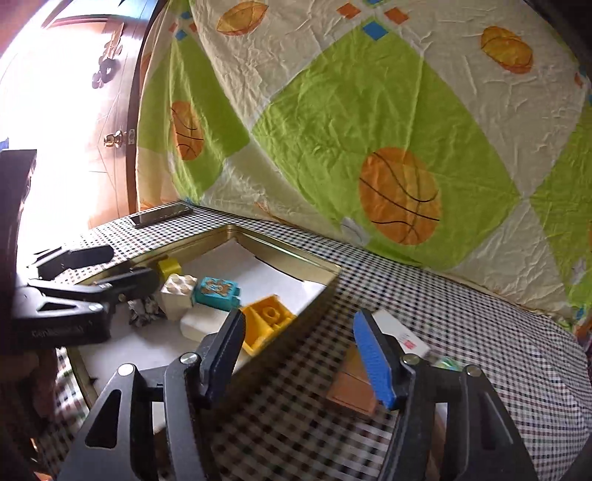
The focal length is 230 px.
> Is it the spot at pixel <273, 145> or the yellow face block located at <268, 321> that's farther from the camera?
The spot at pixel <273, 145>
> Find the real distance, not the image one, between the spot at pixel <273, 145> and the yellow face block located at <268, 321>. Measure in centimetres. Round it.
35 centimetres
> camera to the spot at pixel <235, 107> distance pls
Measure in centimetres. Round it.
40 centimetres
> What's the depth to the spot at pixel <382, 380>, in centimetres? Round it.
7 centimetres
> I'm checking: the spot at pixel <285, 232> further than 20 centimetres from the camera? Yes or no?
Yes
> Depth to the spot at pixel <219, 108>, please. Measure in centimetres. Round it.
42 centimetres
